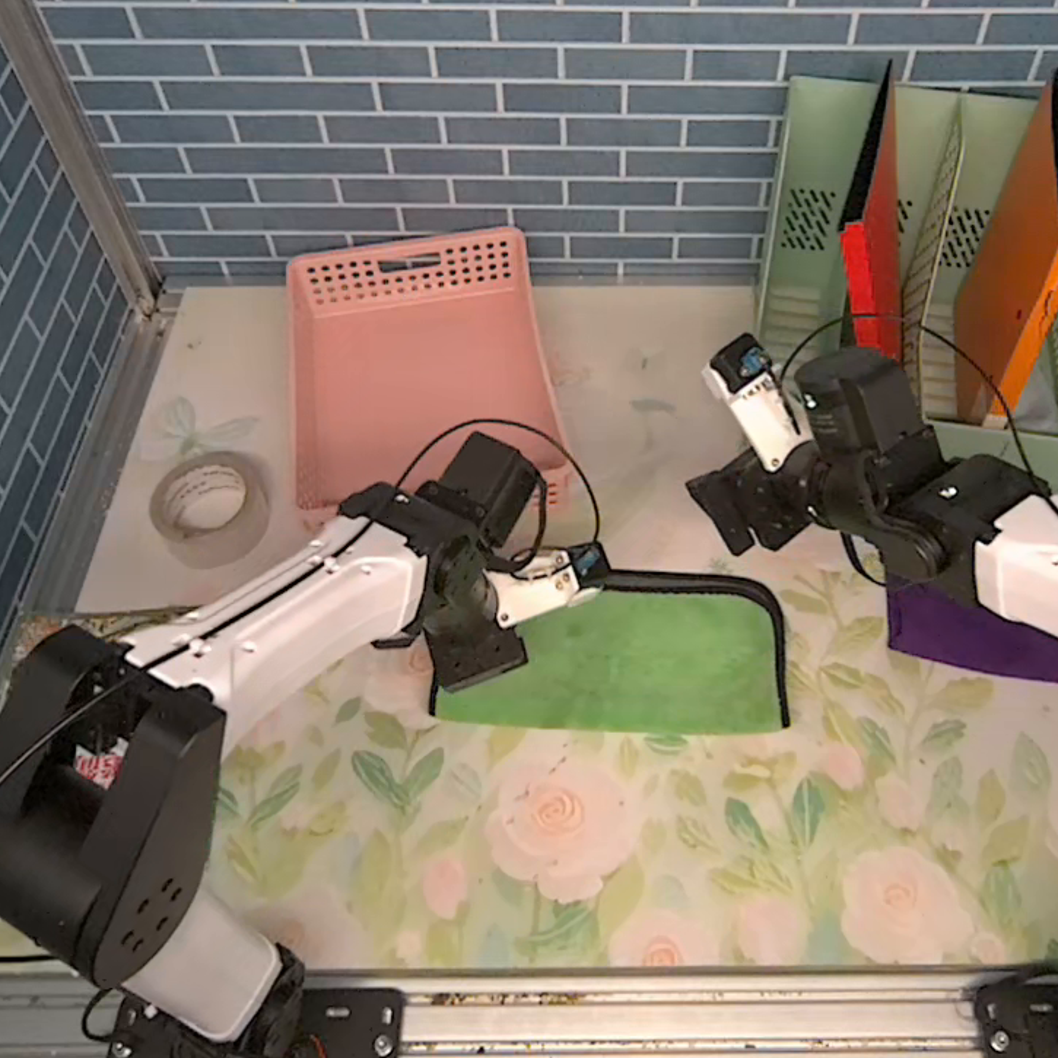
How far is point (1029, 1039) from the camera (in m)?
0.750
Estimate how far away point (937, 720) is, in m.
0.911
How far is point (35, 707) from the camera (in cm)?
45.9
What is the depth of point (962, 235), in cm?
114.7
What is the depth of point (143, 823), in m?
0.440
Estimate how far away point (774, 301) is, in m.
1.207
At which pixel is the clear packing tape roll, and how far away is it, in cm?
(212, 508), 102.8 cm
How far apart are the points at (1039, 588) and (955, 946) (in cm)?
39.0
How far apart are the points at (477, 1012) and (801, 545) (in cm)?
41.0
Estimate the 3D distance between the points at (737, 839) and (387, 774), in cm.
28.7
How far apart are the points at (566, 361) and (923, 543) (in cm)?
59.8
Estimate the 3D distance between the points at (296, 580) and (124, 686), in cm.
10.5
